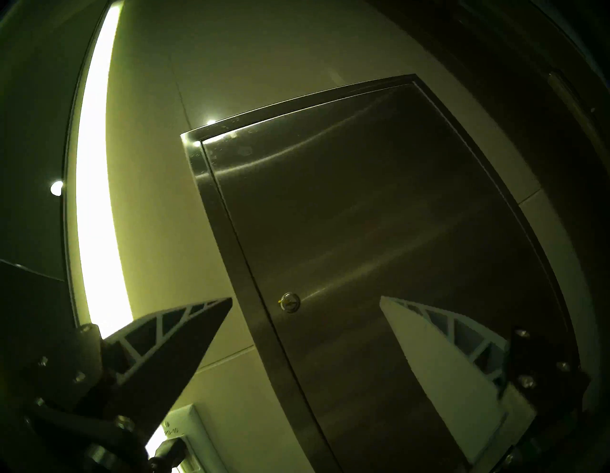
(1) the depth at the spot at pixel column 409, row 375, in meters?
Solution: Roughly 0.23 meters.
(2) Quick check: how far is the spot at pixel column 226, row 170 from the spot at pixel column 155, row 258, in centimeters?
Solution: Looks like 15 centimeters.
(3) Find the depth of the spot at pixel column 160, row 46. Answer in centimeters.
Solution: It's roughly 41 centimeters from the lens.
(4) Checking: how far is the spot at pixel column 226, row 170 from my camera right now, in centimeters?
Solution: Looks like 31 centimeters.
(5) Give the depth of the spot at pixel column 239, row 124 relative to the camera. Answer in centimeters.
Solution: About 33 centimeters.
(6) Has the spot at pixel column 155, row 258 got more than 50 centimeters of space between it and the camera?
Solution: no
